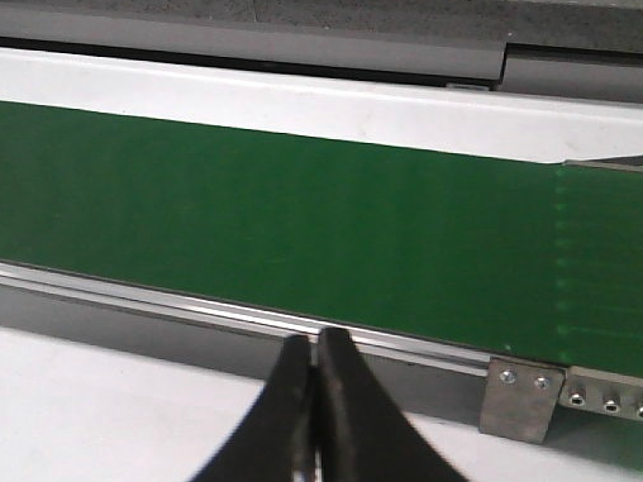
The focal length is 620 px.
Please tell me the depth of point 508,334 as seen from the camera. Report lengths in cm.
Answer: Approximately 30.9 cm.
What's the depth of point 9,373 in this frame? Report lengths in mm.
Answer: Approximately 393 mm.
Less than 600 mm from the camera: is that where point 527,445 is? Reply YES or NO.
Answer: YES.
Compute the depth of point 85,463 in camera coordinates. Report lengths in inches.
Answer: Approximately 13.8 in.
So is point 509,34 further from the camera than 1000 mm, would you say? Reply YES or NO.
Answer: NO.
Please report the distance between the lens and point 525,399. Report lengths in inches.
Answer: Approximately 12.4 in.
